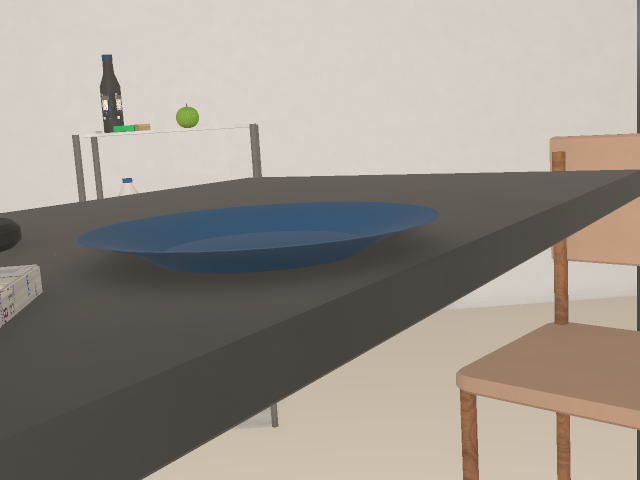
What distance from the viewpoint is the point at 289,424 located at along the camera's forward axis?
7.629ft

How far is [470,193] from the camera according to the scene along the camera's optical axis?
28.64 inches

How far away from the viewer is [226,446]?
2.191 m

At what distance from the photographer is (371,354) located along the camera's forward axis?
2.980m

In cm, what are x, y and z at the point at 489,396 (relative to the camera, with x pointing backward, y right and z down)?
(-126.8, 28.5, 26.3)

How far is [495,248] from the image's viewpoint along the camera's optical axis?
473 millimetres

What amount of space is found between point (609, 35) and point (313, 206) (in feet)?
10.950

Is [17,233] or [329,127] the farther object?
[329,127]

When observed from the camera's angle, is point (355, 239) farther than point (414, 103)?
No

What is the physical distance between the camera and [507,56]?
3.448 m

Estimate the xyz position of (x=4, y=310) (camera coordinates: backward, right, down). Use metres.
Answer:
(-0.311, -0.130, 0.029)

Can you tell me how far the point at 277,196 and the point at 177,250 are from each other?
37.9cm

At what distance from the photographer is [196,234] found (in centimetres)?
50.0

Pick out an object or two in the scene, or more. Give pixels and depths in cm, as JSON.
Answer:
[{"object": "plate", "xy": [259, 234], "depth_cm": 50.2}]

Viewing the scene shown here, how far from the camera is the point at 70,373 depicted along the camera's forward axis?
23.8cm

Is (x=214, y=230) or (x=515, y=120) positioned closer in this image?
(x=214, y=230)

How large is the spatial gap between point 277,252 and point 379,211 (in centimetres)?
15.3

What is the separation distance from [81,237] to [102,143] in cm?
312.4
